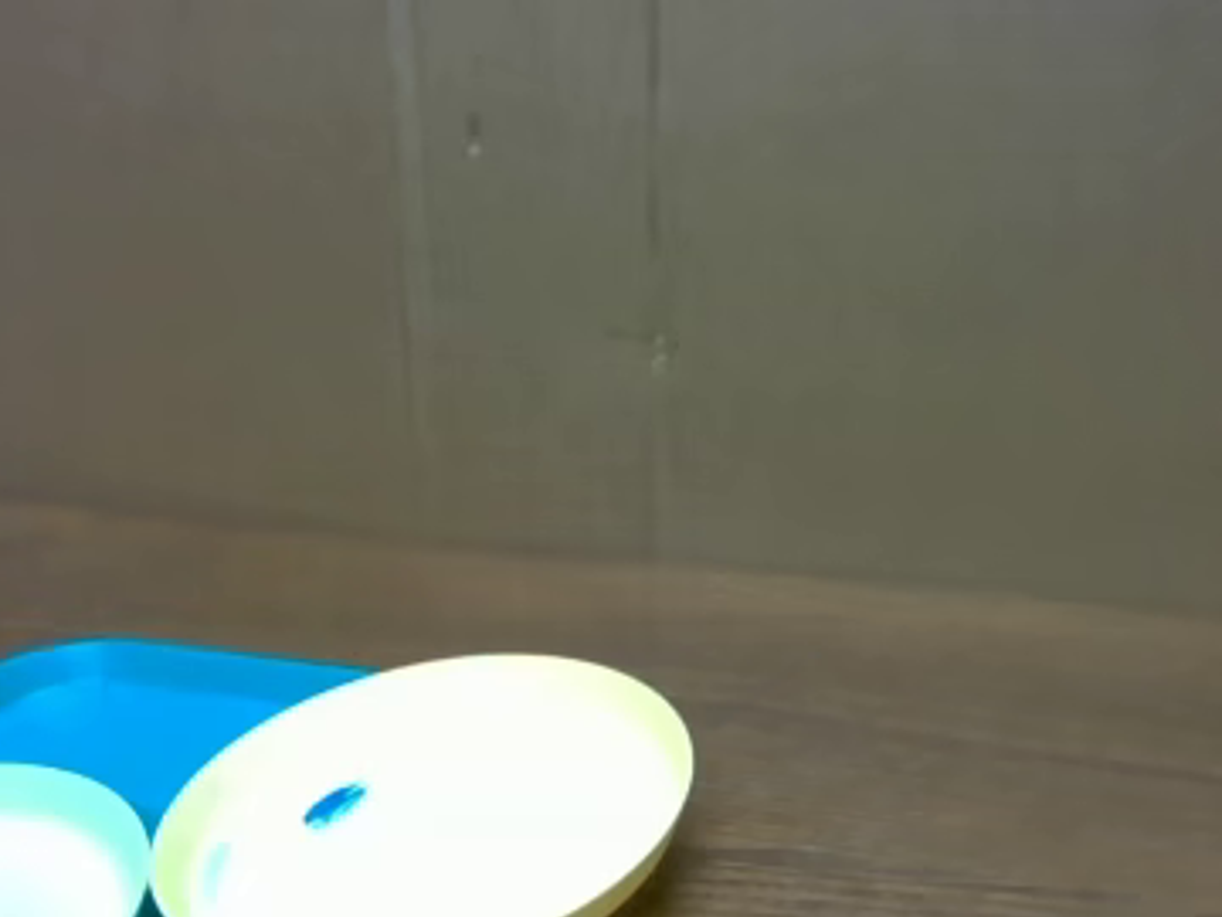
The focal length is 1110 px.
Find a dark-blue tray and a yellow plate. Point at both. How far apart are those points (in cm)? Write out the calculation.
Dark-blue tray: at (120, 711), depth: about 48.4 cm
Yellow plate: at (429, 820), depth: about 40.6 cm
Difference across the image: about 15.9 cm
Depth difference = 48.4 - 40.6 = 7.8 cm
Straight-line distance = sqrt(difference across the image^2 + depth difference^2) = sqrt(15.9^2 + 7.8^2) = 17.7 cm
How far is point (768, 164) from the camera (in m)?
0.555
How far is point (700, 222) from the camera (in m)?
0.574
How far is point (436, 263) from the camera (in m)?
0.615
